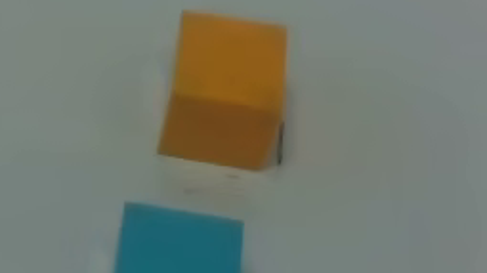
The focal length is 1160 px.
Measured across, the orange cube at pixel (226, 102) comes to 4 centimeters.
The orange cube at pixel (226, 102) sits 41 centimeters from the camera.
